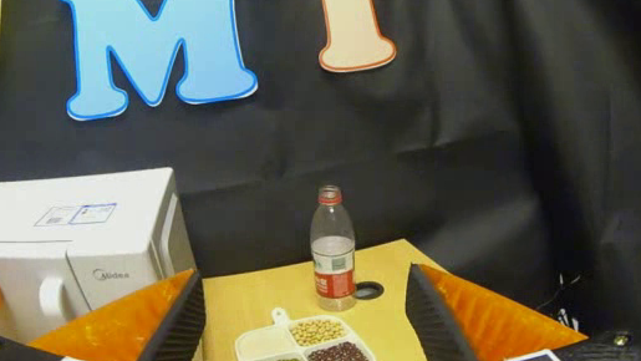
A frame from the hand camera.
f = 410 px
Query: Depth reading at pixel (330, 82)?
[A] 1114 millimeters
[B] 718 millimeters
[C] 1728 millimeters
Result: B
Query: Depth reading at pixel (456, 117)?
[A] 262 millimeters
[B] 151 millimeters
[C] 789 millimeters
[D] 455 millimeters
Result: C
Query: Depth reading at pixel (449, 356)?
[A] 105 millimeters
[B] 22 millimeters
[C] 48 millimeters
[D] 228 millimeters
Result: A
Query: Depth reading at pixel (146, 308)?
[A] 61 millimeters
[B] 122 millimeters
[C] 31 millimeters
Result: B
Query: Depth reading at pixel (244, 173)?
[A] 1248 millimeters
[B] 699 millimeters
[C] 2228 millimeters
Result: B
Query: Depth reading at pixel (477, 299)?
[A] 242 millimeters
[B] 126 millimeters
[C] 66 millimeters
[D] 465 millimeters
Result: B
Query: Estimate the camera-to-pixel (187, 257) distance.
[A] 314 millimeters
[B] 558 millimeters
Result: B
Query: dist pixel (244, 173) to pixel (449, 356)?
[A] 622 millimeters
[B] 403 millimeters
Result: A
